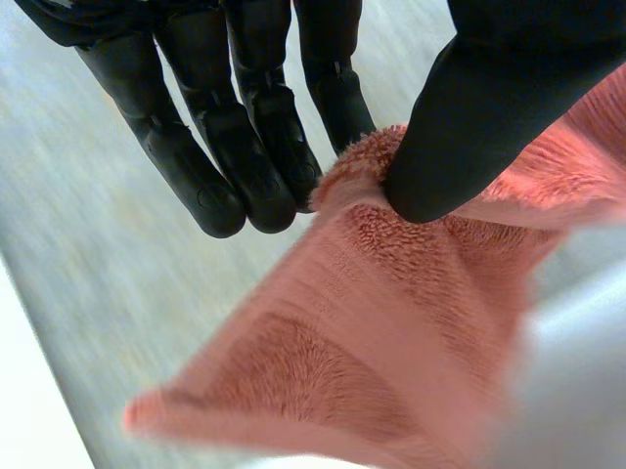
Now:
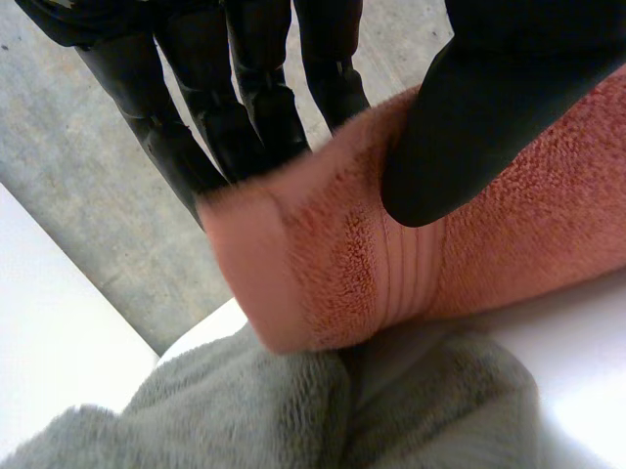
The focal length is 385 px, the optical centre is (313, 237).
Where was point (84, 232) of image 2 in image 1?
[92, 380]
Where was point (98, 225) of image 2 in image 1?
[108, 375]
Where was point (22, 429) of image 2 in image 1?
out of view
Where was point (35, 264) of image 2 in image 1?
[29, 421]
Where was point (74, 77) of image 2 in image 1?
[129, 229]
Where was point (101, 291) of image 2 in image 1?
[89, 449]
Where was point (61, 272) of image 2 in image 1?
[53, 428]
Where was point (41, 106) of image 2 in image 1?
[91, 250]
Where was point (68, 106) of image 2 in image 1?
[116, 254]
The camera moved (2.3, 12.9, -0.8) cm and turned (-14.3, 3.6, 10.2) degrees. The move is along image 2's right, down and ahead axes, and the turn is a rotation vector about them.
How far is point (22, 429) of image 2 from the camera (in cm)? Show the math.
In image 1: out of view, so can't triangulate
Depth by eye ≈ 35.2 cm
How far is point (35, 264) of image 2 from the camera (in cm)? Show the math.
In image 1: (29, 421)
Lens distortion: small
With the camera's turn undone = (29, 421) rotated by (14.3, -3.6, -10.2) degrees = (48, 365)
Parallax in y = 365 − 264 = 101 px
Pixels from centre = 365 − 237 = 128 px
Depth = (focal length × move down − pixels from centre × move ahead) / parallax = (385 × 12.9 − 128 × (-0.8)) / 101 = (4966.5 − (-102.4)) / 101 = 5068.9 / 101 = 50.2 cm
